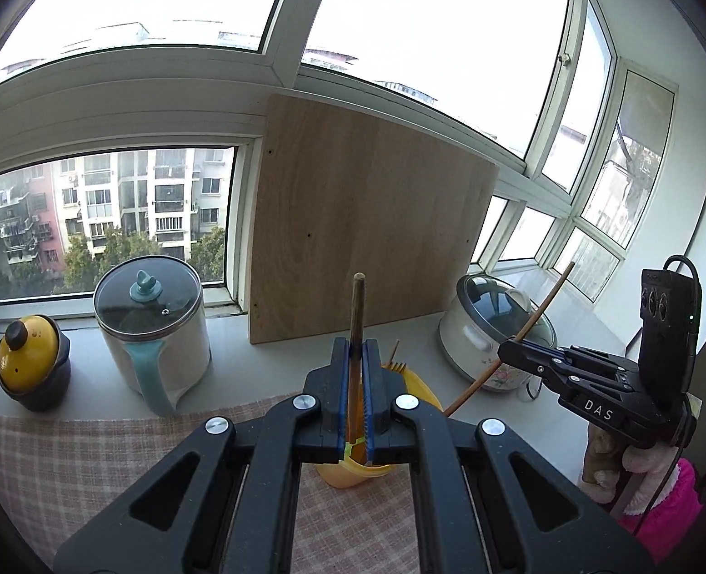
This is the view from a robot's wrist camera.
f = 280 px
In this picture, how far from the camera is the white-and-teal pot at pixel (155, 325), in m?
Its depth is about 0.266 m.
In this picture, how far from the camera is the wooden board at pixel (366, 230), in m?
Its depth is about 0.481 m.
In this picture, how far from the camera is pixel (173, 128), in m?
Its depth is about 0.269 m.
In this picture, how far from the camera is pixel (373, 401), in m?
Its depth is about 0.082 m.
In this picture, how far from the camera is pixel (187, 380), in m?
Its depth is about 0.341 m.
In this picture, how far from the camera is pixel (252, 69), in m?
Its depth is about 0.273 m.
